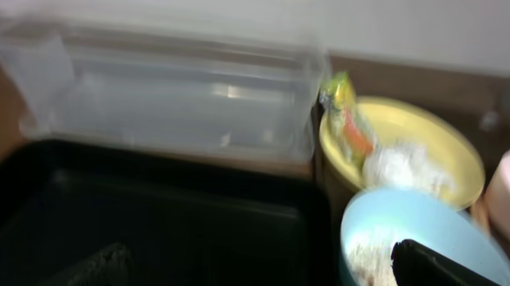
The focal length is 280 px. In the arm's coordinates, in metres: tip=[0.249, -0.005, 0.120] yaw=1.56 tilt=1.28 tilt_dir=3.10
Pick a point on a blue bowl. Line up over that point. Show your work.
Blue bowl: at (415, 229)
Where the gripper would land: below the image
Offset right in the image ≈ 0.161 m
Offset up in the image ≈ 0.100 m
Image right, in the arm's axes = (cos(yaw), sin(yaw)) = (cos(1.56), sin(1.56)) = (0.011, 1.000)
Image up, in the arm's axes = (-sin(yaw), cos(yaw)) = (-1.000, 0.011)
Move = offset right × image right + offset up × image up = 0.161 × (0.011, 1.000) + 0.100 × (-1.000, 0.011) = (-0.098, 0.162) m
New position = tip + move = (0.249, -0.005) + (-0.098, 0.162) = (0.151, 0.157) m
Length of the move = √((-0.098)² + 0.162²) = 0.189 m
Already lined up (within 0.02 m)? 0.189 ≥ 0.02, so no
